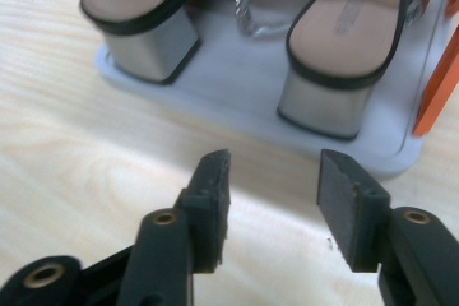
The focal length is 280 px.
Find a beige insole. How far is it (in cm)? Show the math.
Location: (342, 35)
Endpoints: (290, 38), (393, 38)
Apparent size = 393 − 290 = 103 px
Physical size ≈ 4.8 cm
Distance = focal length × physical size ÷ apparent size = 280 × 4.8 ÷ 103 = 13.0 cm
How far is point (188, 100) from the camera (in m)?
0.189
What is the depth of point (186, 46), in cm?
19.7
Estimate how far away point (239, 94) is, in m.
0.186
